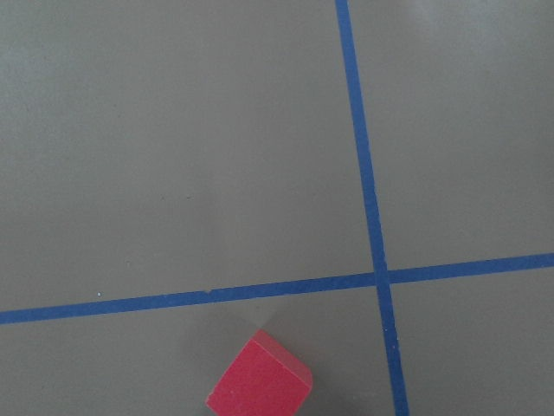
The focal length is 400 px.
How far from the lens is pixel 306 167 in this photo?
32.0 centimetres

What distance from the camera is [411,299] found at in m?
0.300

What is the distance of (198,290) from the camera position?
0.314 metres

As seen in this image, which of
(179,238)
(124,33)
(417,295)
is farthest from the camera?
(124,33)

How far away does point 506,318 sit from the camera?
293mm

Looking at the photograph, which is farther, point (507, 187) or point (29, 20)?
point (29, 20)

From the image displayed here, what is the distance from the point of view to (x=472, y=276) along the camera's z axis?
0.980ft

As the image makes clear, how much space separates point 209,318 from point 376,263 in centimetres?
13.6

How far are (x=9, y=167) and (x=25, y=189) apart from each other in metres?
0.025

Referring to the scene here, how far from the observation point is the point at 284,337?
11.98 inches

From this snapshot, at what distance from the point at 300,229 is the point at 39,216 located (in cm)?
21.7

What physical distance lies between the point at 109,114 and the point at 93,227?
0.096m

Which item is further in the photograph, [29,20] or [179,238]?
[29,20]

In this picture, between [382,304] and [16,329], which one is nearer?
[382,304]

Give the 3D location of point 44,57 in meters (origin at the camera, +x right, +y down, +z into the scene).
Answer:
(-0.205, -0.134, 0.352)

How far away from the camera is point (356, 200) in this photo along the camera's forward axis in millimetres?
313

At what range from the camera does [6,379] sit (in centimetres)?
31.8

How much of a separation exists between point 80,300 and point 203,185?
135 mm

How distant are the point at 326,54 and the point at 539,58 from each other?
168mm

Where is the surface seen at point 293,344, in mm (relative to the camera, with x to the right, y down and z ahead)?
(13, 102, 303)

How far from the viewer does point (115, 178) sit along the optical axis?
1.089ft

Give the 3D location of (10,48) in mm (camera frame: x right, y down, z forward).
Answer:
(-238, -143, 356)

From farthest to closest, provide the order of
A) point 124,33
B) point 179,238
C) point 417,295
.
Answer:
point 124,33 → point 179,238 → point 417,295
